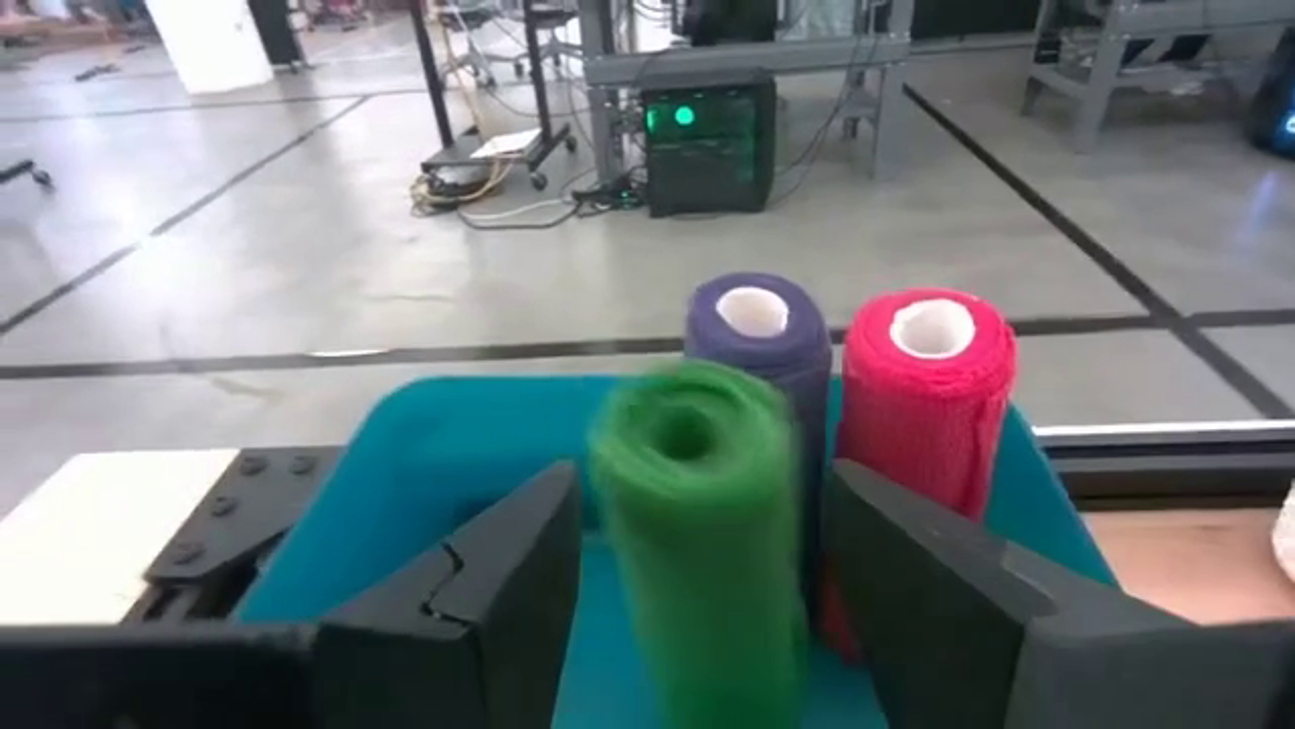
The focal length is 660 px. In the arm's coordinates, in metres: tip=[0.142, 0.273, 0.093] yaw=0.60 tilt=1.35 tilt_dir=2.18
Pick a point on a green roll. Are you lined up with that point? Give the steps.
Green roll: at (691, 448)
Where the gripper would land, going straight down: (712, 485)
Error right in the picture ~ -0.003 m
Error up in the picture ~ -0.004 m
Picture right, in the arm's axes = (cos(yaw), sin(yaw)) = (cos(0.60), sin(0.60)) = (0.825, 0.565)
Picture up, in the arm's axes = (-sin(yaw), cos(yaw)) = (-0.565, 0.825)
Move = error right * picture right + error up * picture up = -0.003 * (0.825, 0.565) + (-0.004) * (-0.565, 0.825) = (0.000, -0.005) m
New position = tip + move = (0.142, 0.273) + (0.000, -0.005) = (0.142, 0.268) m
Length of the move = sqrt(0.000**2 + (-0.005)**2) = 0.005 m
Lined up (within 0.02 m)? 0.005 < 0.02, so yes
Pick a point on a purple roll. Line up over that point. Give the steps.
Purple roll: at (757, 327)
Where the gripper would land, going straight down: (712, 485)
Error right in the picture ~ 0.015 m
Error up in the picture ~ 0.050 m
Picture right, in the arm's axes = (cos(yaw), sin(yaw)) = (cos(0.60), sin(0.60)) = (0.825, 0.565)
Picture up, in the arm's axes = (-sin(yaw), cos(yaw)) = (-0.565, 0.825)
Move = error right * picture right + error up * picture up = 0.015 * (0.825, 0.565) + 0.050 * (-0.565, 0.825) = (-0.016, 0.050) m
New position = tip + move = (0.142, 0.273) + (-0.016, 0.050) = (0.126, 0.323) m
Length of the move = sqrt((-0.016)**2 + 0.050**2) = 0.052 m
Lined up to begin with (within 0.02 m)? 0.052 >= 0.02, so no
